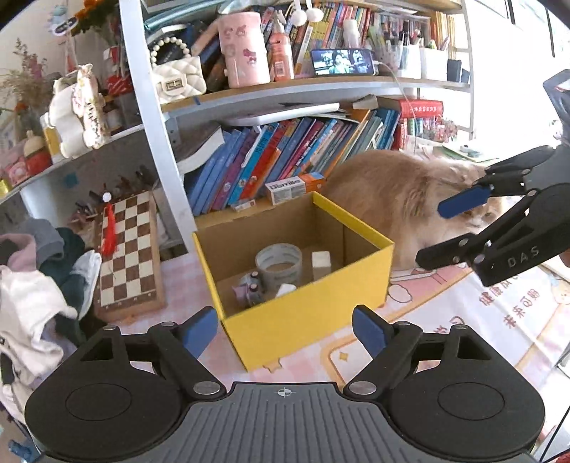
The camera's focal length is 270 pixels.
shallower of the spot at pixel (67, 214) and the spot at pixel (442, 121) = spot at pixel (67, 214)
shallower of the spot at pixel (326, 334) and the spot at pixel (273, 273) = spot at pixel (326, 334)
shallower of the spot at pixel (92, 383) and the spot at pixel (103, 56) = spot at pixel (92, 383)
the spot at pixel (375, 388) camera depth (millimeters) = 59
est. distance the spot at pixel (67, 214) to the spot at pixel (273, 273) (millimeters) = 688
